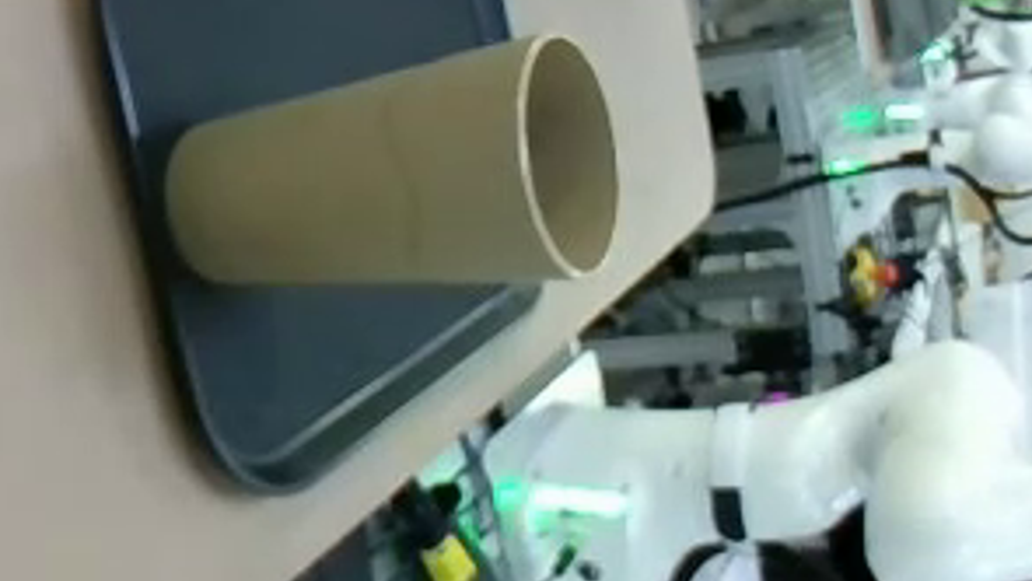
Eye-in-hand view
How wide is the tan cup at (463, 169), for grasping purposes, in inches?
The physical width of the tan cup at (463, 169) comes out to 2.7 in.
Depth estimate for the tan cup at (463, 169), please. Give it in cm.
The tan cup at (463, 169) lies at roughly 40.6 cm from the camera.
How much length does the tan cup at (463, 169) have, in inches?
Taking its longest dimension, the tan cup at (463, 169) measures about 6.6 in.
